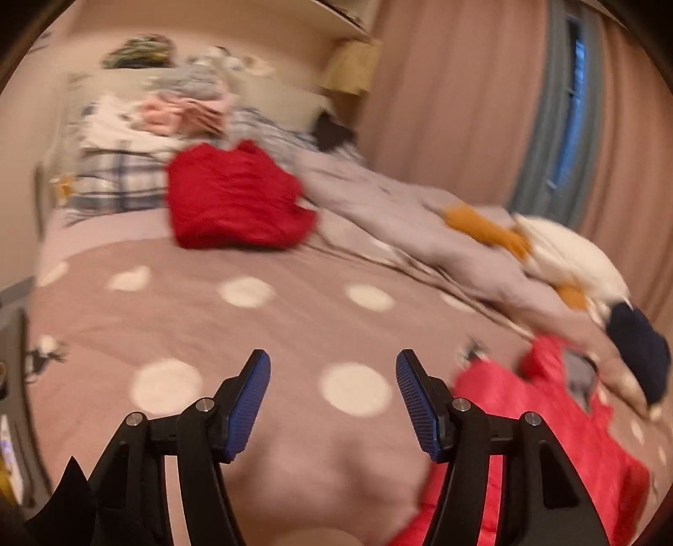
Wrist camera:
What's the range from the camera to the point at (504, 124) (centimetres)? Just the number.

87.0

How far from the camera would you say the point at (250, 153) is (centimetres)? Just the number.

49.6

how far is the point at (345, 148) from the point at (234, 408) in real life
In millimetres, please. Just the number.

1259

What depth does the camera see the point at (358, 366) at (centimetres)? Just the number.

26.6

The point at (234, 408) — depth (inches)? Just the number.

2.9

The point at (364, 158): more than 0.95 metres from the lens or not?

yep

